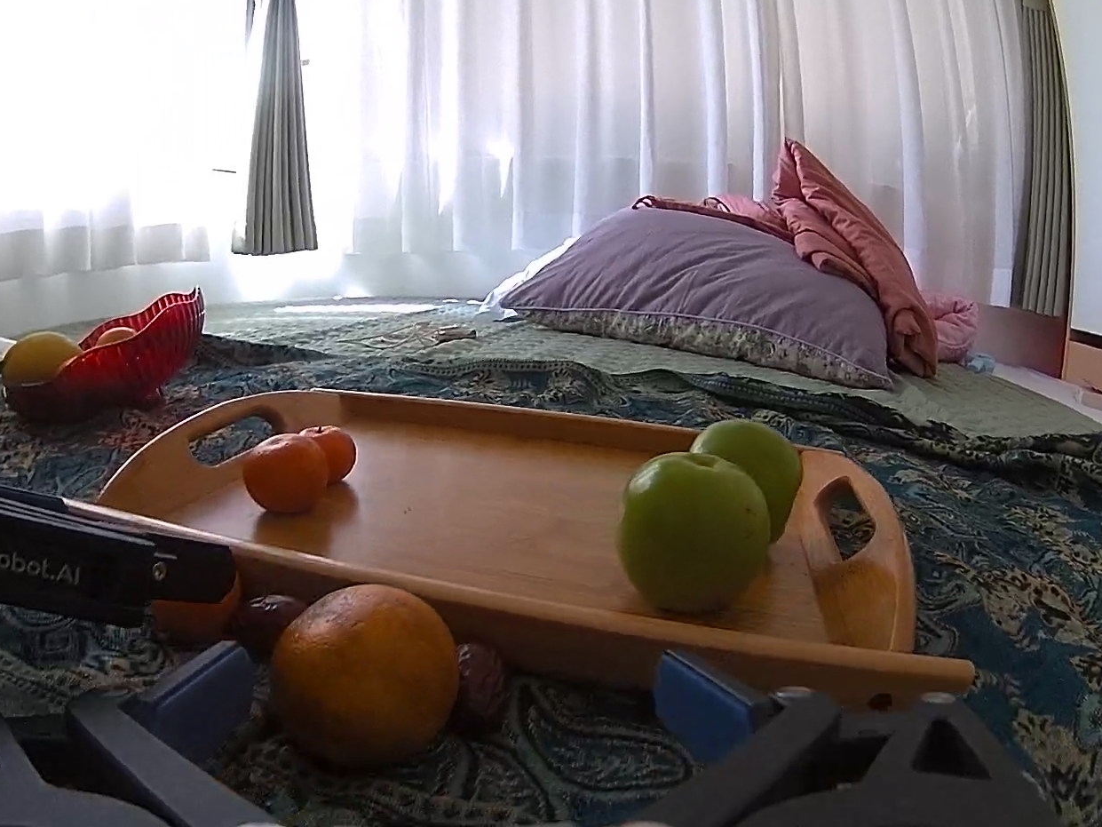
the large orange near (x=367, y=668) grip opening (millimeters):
48
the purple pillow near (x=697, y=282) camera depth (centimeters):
96.1
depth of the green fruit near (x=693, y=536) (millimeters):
208
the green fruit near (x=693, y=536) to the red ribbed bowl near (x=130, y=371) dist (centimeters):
46.8
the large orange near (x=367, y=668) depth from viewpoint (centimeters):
15.2
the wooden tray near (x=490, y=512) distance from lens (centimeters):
31.6
